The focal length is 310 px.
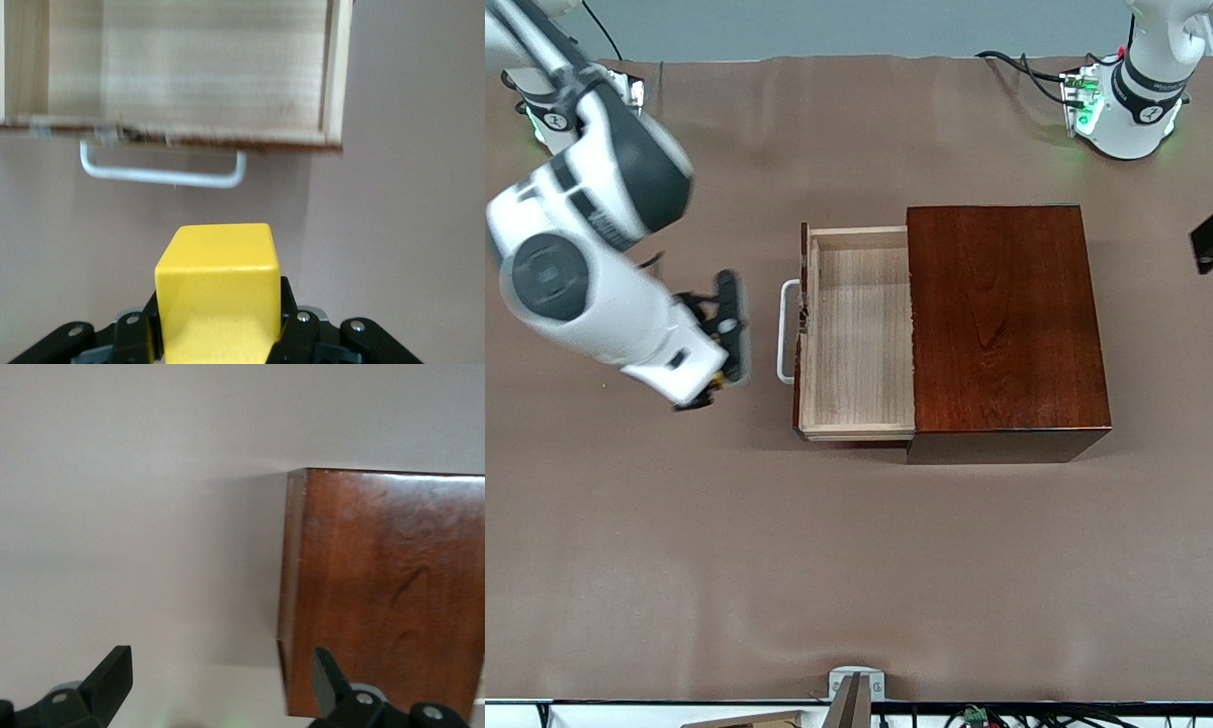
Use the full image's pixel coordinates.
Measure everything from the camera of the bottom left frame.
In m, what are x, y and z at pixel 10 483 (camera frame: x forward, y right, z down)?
(0.601, -0.460, -0.125)

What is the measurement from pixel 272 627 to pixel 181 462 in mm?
378

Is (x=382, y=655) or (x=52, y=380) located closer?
(x=382, y=655)

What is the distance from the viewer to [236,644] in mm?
653

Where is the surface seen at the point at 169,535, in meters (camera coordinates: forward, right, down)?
(0.610, -0.145, -0.021)

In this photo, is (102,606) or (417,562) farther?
(102,606)

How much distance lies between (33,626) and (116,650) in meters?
0.670

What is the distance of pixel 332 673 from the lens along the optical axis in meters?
0.123

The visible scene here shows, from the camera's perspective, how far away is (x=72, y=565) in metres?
0.632

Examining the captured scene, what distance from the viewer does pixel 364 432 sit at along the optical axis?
0.554m

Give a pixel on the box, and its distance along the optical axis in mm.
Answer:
(388, 591), 392 mm

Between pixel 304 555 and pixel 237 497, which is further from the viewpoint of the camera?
pixel 237 497

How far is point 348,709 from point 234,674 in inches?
24.18

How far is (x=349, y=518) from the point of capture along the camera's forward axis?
1.233 feet

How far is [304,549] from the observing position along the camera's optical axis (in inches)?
15.19

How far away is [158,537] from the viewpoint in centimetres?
61.2

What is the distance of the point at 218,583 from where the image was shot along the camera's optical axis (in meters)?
0.626

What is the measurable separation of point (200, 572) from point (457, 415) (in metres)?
0.555
